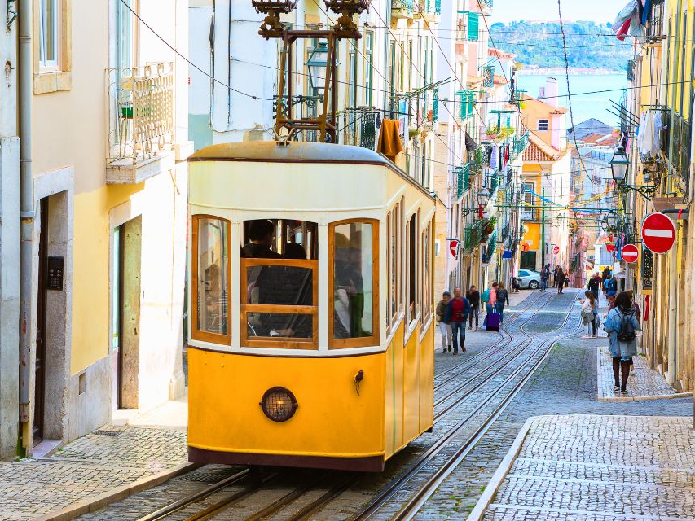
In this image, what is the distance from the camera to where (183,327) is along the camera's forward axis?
1923 cm

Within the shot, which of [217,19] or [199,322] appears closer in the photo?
[199,322]

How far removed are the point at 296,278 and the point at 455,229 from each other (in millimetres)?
42529

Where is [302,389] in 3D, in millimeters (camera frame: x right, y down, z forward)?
(-319, 920, 9535)

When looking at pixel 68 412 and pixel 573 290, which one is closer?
pixel 68 412

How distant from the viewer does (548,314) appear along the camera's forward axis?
4484 cm

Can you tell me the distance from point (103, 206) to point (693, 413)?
21.7 feet

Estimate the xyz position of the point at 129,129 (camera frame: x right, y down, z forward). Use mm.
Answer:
(-2295, -1374, 14077)

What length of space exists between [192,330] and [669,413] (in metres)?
7.96

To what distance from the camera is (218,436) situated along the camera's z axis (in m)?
9.73

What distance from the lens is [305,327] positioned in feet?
31.1

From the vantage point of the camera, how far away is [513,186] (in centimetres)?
7716

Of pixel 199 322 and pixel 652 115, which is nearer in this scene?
pixel 199 322

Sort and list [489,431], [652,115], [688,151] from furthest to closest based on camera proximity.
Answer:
[652,115], [688,151], [489,431]

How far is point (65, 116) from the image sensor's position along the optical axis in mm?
12189

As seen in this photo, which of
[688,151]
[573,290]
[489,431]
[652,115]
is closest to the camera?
[489,431]

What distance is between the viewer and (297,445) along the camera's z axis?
379 inches

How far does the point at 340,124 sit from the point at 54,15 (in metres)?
15.7

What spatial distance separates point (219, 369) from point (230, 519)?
1.18 meters

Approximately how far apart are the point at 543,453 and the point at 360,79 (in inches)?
735

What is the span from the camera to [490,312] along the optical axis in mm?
34467

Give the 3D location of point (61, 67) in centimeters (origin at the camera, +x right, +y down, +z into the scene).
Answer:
(-261, -177, 1225)

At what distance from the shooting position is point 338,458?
965cm
